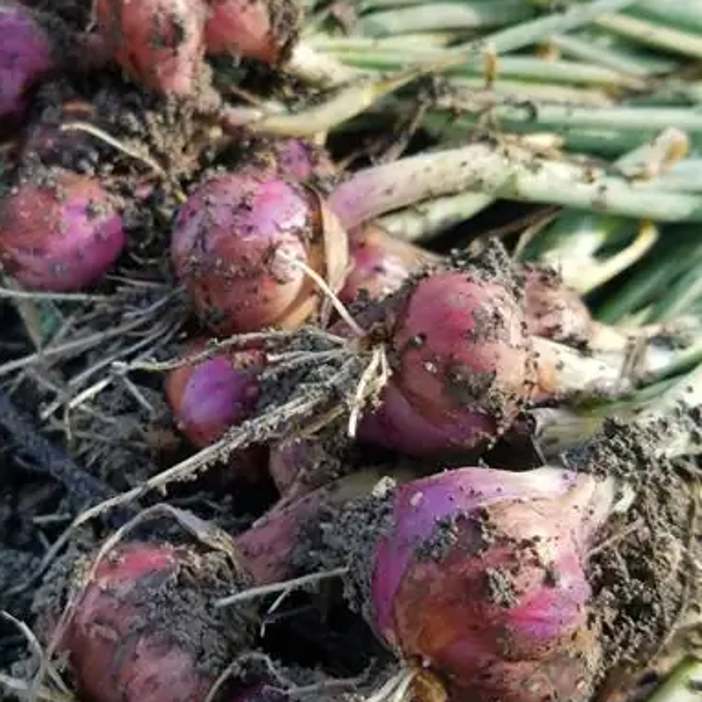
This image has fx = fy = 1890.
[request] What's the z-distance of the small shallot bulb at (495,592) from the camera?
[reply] 27.6 centimeters or so.
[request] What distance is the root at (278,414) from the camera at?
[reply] It's roughly 30.2 centimeters from the lens.
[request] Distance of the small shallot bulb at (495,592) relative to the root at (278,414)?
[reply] Estimated: 4.8 centimeters.
